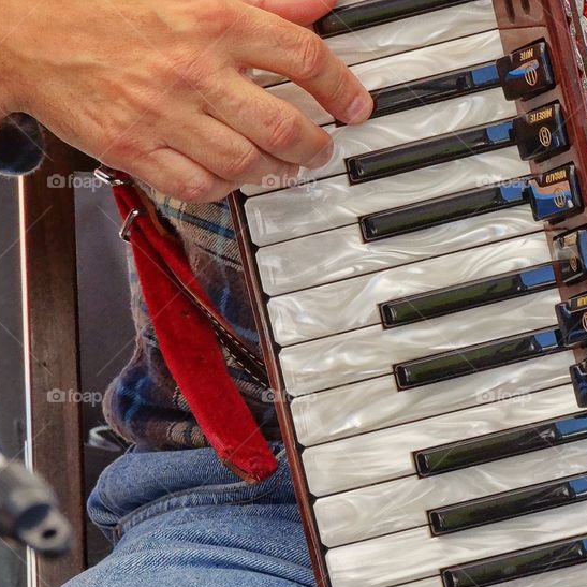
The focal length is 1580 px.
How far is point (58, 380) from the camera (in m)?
0.76
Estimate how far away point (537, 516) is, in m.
0.61
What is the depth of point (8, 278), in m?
0.79
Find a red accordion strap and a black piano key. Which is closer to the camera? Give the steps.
Red accordion strap: at (191, 341), depth ≈ 67.0 cm
Black piano key: at (530, 560), depth ≈ 60.3 cm
Comparison: 60.3 < 67.0
Answer: black piano key
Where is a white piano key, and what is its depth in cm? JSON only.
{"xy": [441, 492], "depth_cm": 60.7}
